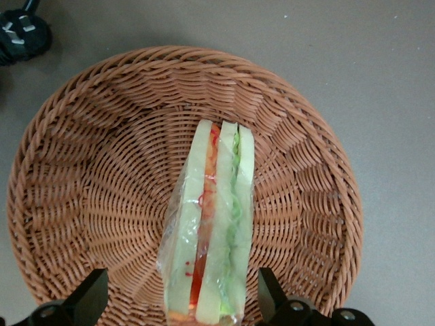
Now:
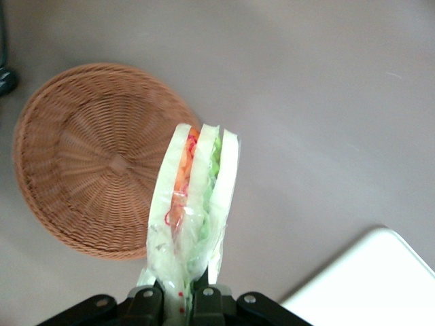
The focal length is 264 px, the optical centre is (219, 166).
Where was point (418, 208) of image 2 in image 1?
out of view
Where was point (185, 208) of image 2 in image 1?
moved
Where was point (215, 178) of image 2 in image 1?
moved
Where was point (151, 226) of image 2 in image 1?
moved
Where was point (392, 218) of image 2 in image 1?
out of view
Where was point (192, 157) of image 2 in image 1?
moved
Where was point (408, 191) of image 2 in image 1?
out of view
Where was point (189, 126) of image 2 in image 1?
moved
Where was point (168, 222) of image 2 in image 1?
moved
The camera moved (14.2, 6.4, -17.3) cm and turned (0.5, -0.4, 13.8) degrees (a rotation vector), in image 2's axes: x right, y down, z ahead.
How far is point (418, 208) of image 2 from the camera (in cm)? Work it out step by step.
Same point in image 1: out of view, so can't triangulate
Depth ≈ 43.2 cm
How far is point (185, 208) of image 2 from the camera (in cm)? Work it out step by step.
Same point in image 1: it moved, so can't triangulate
Depth ≈ 13.4 cm
